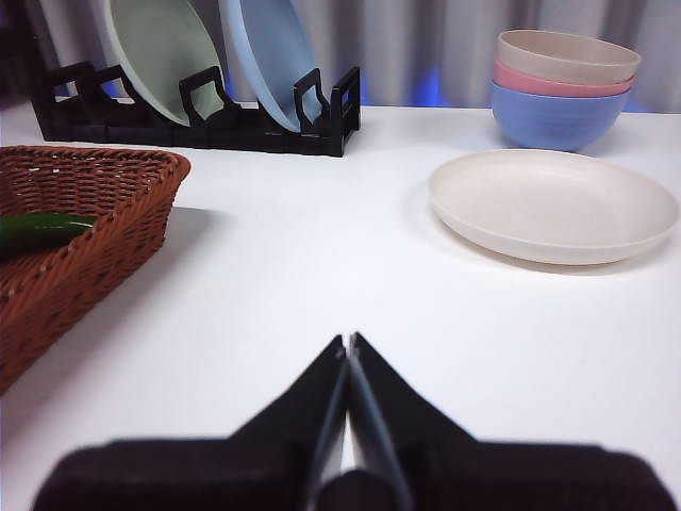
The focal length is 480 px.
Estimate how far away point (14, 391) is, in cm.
26.7
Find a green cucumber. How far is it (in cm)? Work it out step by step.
Pixel: (34, 231)
Opposite edges: (45, 213), (48, 247)
Size in pixels = sqrt((48 - 45)**2 + (247 - 213)**2) = 34 px
True size ~ 2.5 cm
Distance = focal length * true size / size in pixels = 480 * 2.5 / 34 = 35.3 cm
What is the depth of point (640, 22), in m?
0.651
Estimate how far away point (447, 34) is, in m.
0.707
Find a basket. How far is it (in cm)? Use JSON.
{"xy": [123, 186], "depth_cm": 40.3}
